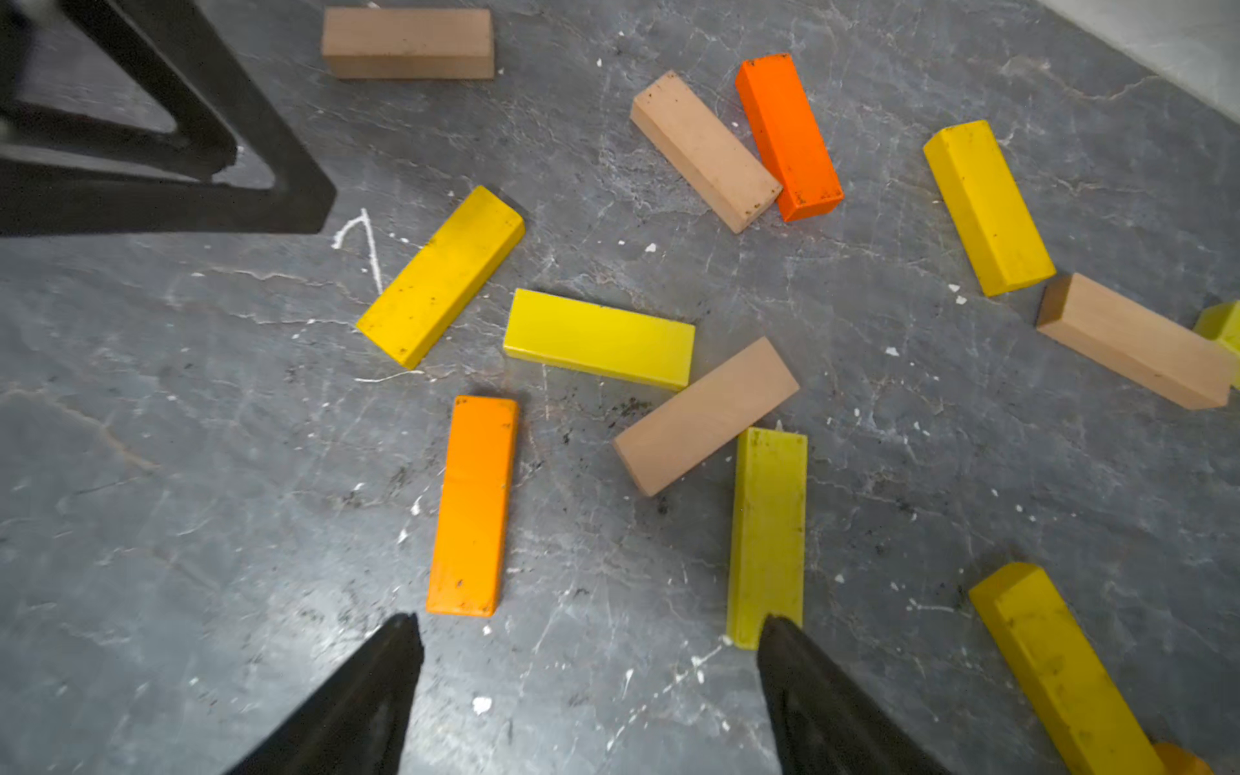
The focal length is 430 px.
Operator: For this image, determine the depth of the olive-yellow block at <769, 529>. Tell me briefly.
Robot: Close to 19.5 centimetres.
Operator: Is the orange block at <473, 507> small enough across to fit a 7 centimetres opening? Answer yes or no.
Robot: yes
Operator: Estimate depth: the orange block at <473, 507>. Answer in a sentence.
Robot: The depth is 19.0 centimetres.
